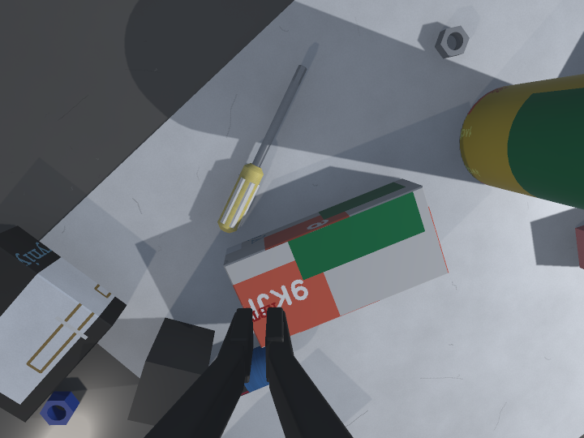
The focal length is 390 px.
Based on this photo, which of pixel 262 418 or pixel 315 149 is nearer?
pixel 315 149

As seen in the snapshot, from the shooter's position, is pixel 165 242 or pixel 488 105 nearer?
pixel 488 105

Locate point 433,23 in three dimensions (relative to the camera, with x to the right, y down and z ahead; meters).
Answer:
(0.088, -0.121, 0.245)

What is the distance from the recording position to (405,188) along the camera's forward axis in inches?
9.45

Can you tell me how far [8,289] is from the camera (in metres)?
0.226

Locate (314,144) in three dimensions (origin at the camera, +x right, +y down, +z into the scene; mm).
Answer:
(14, -48, 255)

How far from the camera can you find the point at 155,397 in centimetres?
22.7

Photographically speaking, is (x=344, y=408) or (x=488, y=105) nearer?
(x=488, y=105)

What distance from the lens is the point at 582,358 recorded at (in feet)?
1.031

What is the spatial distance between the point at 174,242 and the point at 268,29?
0.146m

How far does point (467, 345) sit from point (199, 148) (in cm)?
24.3

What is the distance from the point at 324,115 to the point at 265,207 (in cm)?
7.0

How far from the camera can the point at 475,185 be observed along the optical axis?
27.2 centimetres

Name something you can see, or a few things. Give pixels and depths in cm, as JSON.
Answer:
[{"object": "screwdriver", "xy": [253, 169], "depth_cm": 24.1}, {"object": "can", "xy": [529, 139], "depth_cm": 19.3}, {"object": "box", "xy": [338, 259], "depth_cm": 23.7}, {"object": "nut", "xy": [459, 39], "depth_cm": 24.4}, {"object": "block", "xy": [170, 369], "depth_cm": 22.4}]

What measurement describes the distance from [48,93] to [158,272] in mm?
126

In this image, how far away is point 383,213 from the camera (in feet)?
0.766

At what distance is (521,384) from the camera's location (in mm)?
314

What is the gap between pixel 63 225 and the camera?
0.823ft
